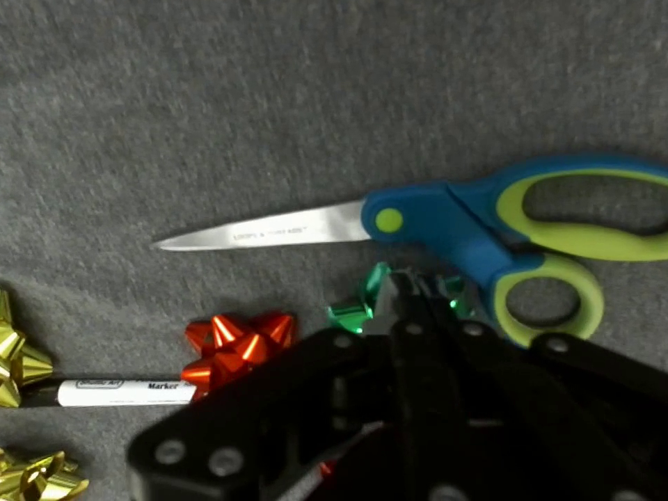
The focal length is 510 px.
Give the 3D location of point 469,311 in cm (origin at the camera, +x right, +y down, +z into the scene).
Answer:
(5.6, 2.5, 21.1)

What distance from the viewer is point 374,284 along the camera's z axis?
0.204 m

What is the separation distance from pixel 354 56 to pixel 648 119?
10.0 centimetres

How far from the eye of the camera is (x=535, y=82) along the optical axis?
16.8cm

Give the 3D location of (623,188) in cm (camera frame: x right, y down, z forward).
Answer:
(10.3, -2.2, 18.3)

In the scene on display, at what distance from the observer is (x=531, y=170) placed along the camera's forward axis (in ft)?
0.564

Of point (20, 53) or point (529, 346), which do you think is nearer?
point (529, 346)

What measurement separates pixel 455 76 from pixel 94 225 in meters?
0.150

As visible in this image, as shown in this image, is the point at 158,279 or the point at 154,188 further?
the point at 158,279

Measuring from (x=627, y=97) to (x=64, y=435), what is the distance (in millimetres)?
305

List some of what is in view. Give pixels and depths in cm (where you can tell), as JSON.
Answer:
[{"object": "white marker", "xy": [124, 392], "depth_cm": 24.4}, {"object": "green ribbon bow", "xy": [351, 316]}]

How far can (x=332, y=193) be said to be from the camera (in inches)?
7.59

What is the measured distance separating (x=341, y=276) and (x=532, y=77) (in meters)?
0.101

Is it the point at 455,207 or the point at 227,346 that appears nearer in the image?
the point at 455,207

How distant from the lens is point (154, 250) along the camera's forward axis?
21.2cm

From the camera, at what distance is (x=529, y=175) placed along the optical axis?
0.564ft

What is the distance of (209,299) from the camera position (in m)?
0.223

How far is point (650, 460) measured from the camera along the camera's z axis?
10.4cm
